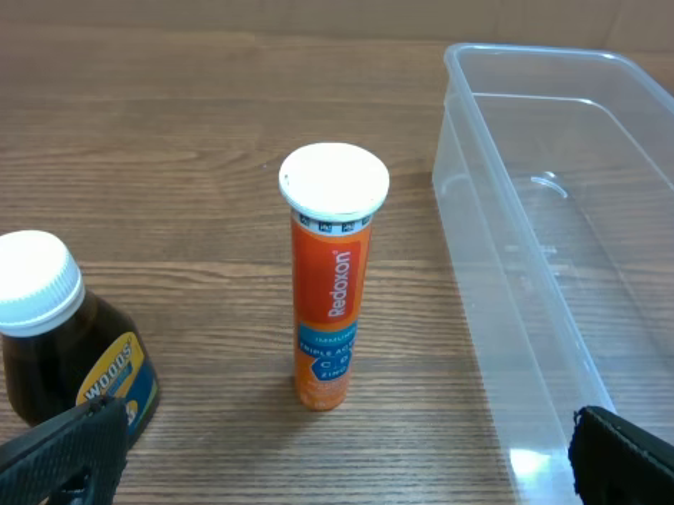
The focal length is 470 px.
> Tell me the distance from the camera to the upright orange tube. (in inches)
5.9
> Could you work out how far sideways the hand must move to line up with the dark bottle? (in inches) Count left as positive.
3.8
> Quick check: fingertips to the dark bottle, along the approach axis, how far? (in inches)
2.0
